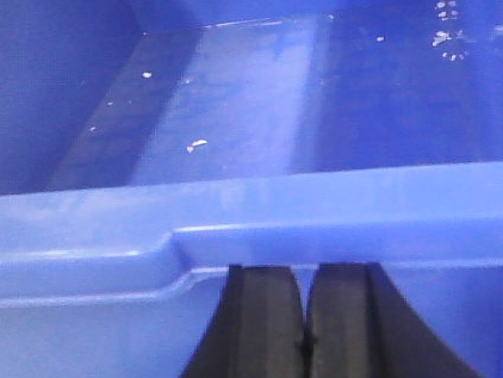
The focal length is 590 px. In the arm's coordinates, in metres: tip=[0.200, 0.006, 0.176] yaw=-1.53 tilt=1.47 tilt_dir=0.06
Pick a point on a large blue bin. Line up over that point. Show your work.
Large blue bin: pixel (188, 78)
Going straight down, the gripper lands at: (303, 292)
Gap right in the image ≈ -0.119 m
Gap up in the image ≈ 0.411 m
Image right, in the arm's axes = (cos(yaw), sin(yaw)) = (cos(-1.53), sin(-1.53)) = (0.041, -0.999)
Image up, in the arm's axes = (-sin(yaw), cos(yaw)) = (0.999, 0.041)
Move = gap right × image right + gap up × image up = -0.119 × (0.041, -0.999) + 0.411 × (0.999, 0.041) = (0.406, 0.136) m
Target = tip + move = (0.200, 0.006) + (0.406, 0.136) = (0.606, 0.142) m
Distance to move = √(0.406² + 0.136²) = 0.428 m
Lined up before the move (within 0.02 m)? 0.428 ≥ 0.02, so no
